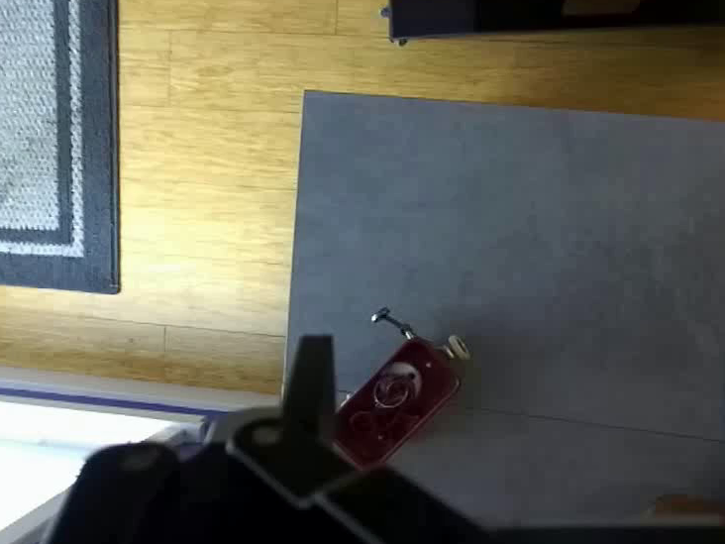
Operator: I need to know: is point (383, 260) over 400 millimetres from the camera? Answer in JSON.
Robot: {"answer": true}
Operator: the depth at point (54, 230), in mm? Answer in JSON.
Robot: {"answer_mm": 1576}
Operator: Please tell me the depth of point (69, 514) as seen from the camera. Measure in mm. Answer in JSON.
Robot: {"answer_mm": 99}
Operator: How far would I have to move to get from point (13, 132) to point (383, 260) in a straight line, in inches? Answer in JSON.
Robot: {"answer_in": 51.1}
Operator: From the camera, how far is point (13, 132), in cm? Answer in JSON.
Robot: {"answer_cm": 157.5}
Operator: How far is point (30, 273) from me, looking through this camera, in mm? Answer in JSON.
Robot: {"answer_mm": 1601}
